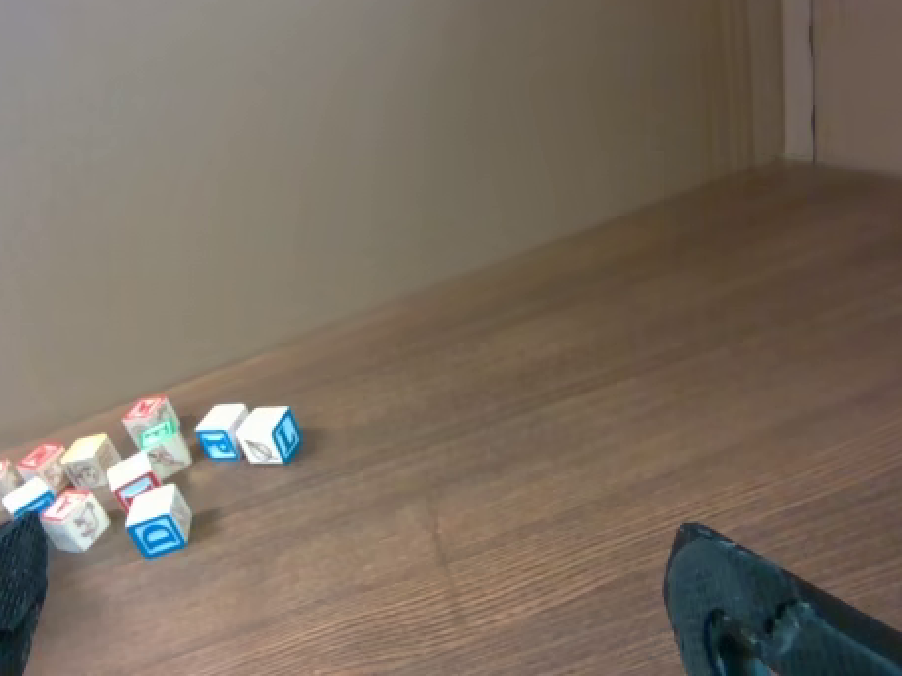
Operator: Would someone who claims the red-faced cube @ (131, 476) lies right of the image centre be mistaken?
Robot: yes
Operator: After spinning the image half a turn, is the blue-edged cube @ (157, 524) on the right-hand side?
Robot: yes
